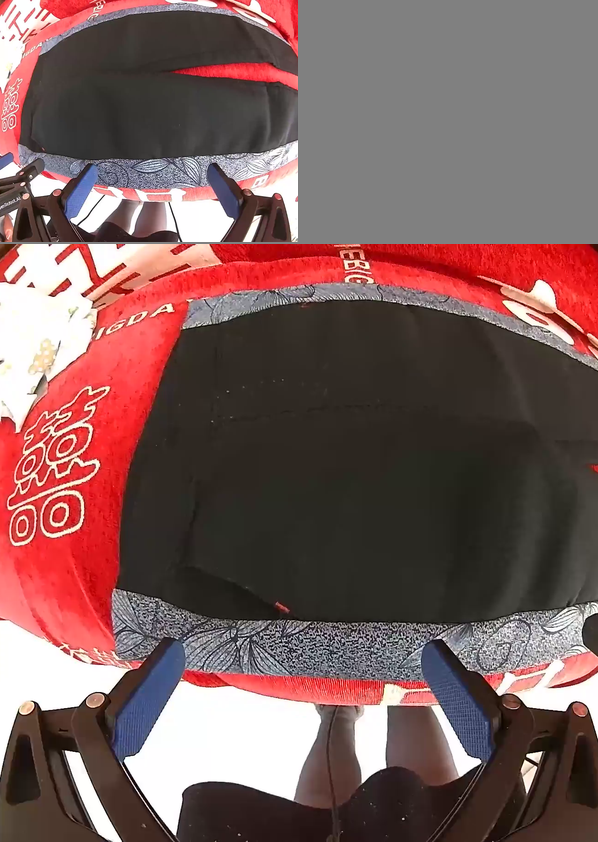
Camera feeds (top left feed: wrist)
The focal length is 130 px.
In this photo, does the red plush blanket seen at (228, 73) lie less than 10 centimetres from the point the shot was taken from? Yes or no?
No.
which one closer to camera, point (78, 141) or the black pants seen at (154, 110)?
black pants seen at (154, 110)
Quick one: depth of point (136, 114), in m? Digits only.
0.175
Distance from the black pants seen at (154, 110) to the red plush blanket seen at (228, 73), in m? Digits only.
0.136
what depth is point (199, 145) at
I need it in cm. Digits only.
16.8
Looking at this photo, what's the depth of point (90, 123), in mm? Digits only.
193
